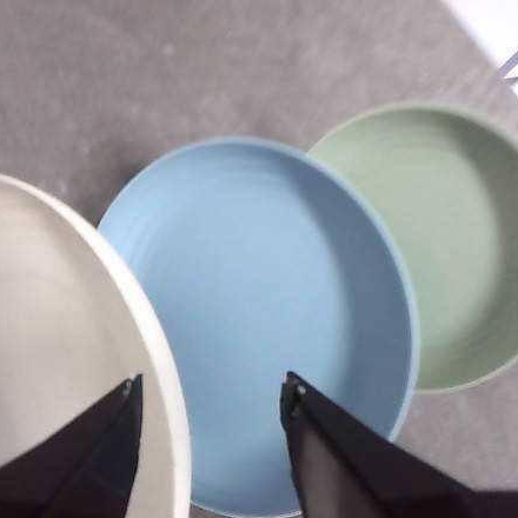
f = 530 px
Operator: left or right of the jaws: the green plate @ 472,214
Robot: Right, that's it.
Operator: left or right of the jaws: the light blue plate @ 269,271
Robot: Right, that's it.
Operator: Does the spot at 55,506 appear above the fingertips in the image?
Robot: No.
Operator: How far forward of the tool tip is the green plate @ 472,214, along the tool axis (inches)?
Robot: That'd be 9.5 inches.
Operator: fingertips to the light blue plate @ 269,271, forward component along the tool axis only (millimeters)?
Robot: Roughly 166 millimeters ahead of the tips.
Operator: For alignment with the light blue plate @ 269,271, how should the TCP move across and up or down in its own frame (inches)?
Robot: Move the gripper 1.2 inches right and 1.0 inches down.
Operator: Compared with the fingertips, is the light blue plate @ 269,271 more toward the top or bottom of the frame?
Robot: The light blue plate @ 269,271 is closer to the top edge than the fingertips.
